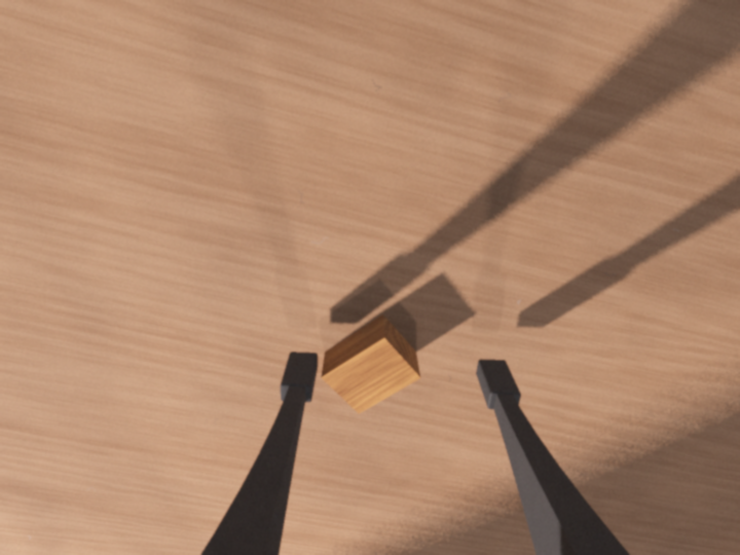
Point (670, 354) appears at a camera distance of 18 cm.
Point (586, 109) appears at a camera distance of 14 cm.
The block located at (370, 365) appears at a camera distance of 16 cm.
